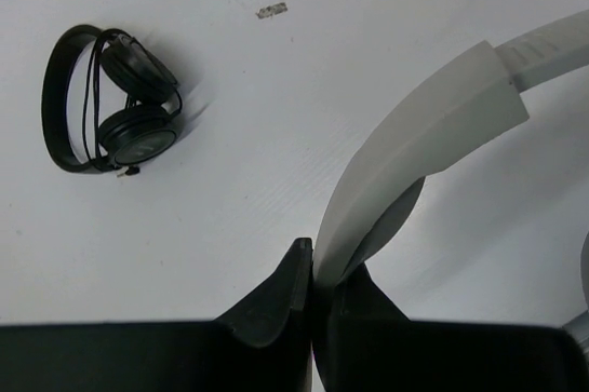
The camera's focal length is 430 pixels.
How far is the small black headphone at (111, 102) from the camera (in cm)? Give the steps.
Physical span ~ 13.3 cm
Opposite edges: (111, 169), (113, 29)
Apparent span = sqrt((113 - 111)**2 + (169 - 29)**2) = 140 px
Distance from the camera = focal length * physical span / apparent span = 430 * 13.3 / 140 = 40.9 cm
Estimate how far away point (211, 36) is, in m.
0.423
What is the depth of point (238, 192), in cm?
42.1
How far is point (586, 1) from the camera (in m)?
0.339
